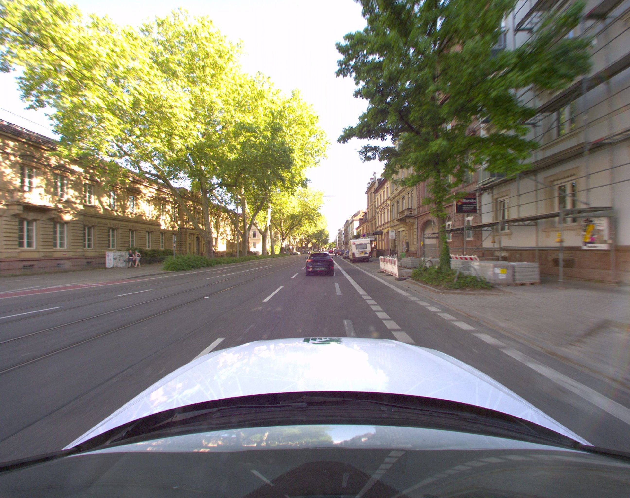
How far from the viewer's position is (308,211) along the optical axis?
56.2 meters

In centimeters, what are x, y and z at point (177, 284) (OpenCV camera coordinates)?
(-680, 176, 1132)

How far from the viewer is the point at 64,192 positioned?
835 inches

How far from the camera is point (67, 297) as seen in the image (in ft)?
27.7

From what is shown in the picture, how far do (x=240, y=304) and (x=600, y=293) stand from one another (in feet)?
32.3

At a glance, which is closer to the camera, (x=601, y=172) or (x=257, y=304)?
(x=257, y=304)

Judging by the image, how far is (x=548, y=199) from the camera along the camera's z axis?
385 inches

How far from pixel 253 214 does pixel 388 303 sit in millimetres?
39472

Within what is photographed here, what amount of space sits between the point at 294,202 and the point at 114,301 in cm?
4781

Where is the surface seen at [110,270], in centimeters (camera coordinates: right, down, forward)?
(-1814, 196, 2045)

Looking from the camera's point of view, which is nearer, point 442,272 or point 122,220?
point 442,272

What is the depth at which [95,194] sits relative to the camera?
79.0 feet

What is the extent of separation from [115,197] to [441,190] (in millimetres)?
32813

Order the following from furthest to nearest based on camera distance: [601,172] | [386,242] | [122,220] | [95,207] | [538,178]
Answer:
[386,242] → [122,220] → [95,207] → [538,178] → [601,172]

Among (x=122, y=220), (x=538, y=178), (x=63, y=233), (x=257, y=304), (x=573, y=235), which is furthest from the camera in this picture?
(x=122, y=220)

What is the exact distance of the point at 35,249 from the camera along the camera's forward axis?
19036 mm

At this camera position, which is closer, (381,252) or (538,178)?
(538,178)

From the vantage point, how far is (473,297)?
7110 millimetres

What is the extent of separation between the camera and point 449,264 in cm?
1175

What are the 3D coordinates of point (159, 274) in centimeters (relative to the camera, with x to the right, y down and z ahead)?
(-1173, 195, 1727)

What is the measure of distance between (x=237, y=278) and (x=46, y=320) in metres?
7.81

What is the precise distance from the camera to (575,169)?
869 cm

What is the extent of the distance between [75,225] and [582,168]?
113 feet
